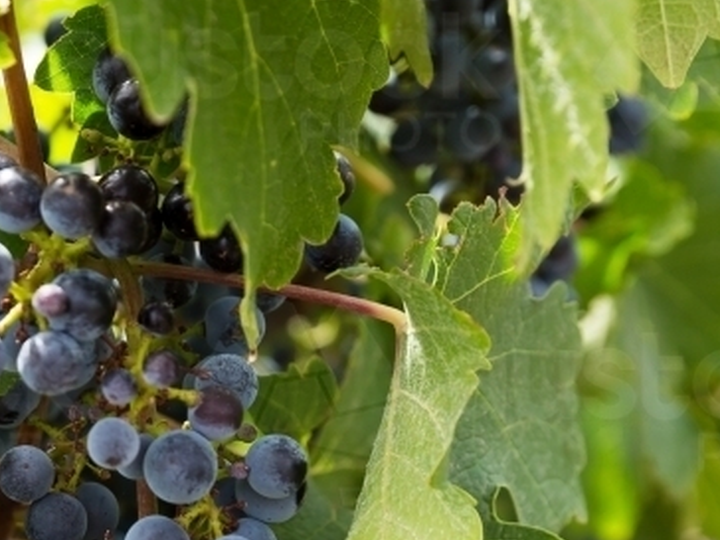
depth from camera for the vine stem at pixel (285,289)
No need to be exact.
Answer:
Roughly 49 cm.
